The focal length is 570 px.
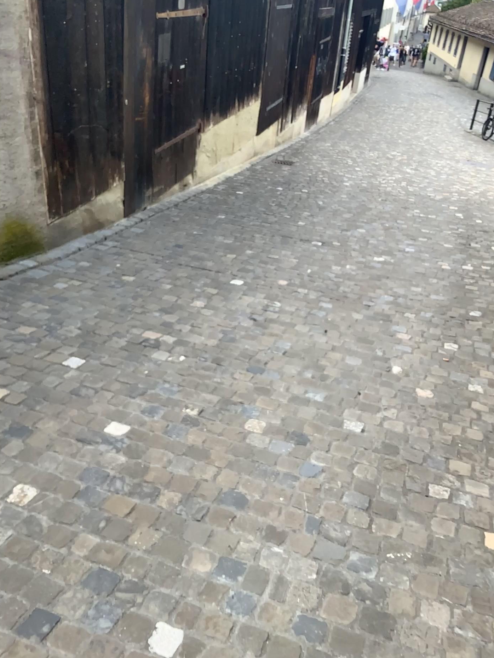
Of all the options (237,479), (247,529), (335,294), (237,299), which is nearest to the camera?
(247,529)

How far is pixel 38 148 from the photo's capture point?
4.04 m

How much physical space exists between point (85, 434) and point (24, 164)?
7.92 ft

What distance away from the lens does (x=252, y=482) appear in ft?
7.25

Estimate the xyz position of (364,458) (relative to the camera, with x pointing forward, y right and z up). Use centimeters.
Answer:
(242, 50, -55)

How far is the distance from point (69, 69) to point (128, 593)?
3.83 m

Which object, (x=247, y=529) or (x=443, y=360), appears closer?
(x=247, y=529)

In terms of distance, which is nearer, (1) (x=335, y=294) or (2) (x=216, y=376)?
(2) (x=216, y=376)

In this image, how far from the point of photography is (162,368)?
299 cm

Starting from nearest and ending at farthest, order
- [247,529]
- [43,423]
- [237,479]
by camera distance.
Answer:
[247,529] → [237,479] → [43,423]

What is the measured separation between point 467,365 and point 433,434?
0.86 meters

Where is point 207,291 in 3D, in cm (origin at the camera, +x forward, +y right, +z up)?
(412, -28, 27)

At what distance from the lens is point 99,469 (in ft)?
7.17

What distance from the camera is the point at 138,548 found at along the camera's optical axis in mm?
1837

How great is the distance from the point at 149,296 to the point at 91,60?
2023mm

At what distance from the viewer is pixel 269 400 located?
2797mm

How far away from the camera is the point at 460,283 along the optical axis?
468cm

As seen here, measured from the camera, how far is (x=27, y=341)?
312cm

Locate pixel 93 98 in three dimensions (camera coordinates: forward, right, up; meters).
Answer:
(4.59, -1.24, 1.87)

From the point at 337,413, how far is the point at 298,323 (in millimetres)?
1109

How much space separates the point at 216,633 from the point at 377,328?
2.53 m

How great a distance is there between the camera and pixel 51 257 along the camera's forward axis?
4.50 m

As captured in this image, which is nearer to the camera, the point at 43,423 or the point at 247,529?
the point at 247,529
